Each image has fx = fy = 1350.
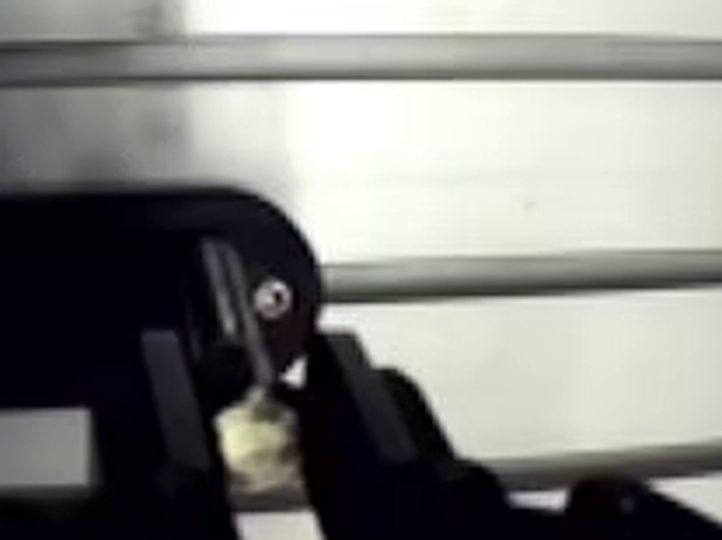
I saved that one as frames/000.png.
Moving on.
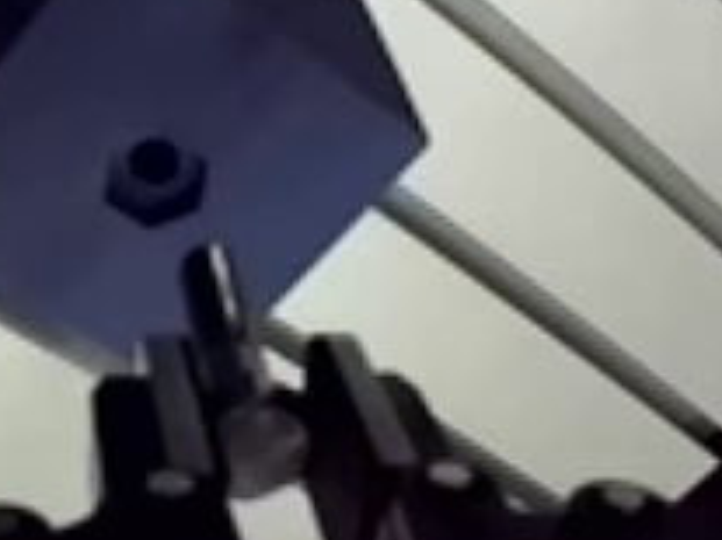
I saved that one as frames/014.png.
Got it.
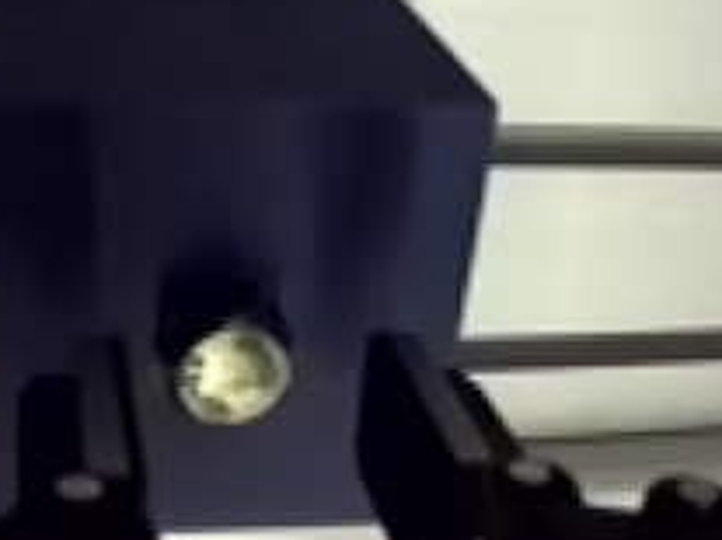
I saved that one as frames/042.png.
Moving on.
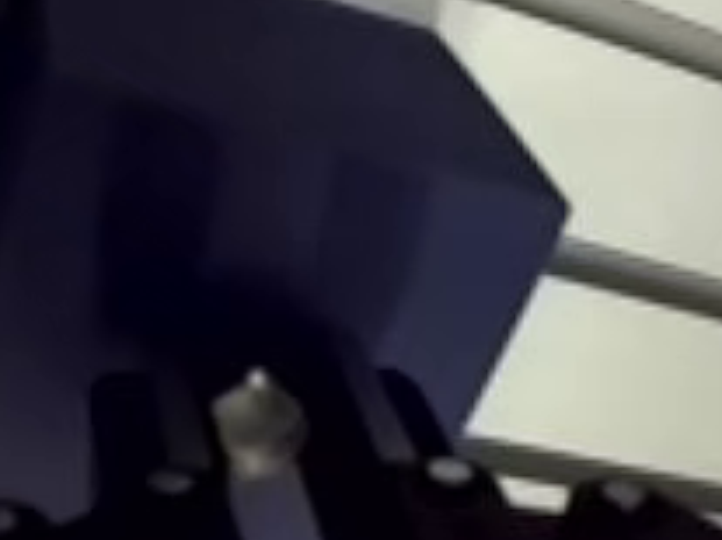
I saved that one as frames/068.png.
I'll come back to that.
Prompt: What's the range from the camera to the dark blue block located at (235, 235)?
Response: Depth: 0.174 meters.

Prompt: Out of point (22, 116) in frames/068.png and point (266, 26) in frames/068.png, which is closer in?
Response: Point (22, 116) in frames/068.png.

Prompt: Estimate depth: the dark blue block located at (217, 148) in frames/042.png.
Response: Maybe 0.176 meters.

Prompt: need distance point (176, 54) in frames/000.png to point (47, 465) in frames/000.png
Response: It's about 0.096 meters.

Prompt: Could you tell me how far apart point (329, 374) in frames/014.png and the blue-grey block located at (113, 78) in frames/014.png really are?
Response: It comes to 0.086 meters.

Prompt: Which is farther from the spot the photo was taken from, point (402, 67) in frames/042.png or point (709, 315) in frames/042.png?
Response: Point (709, 315) in frames/042.png, by depth.

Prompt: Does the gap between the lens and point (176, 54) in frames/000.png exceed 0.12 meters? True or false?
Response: True.

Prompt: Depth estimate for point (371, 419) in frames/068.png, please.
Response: Somewhere near 0.158 meters.

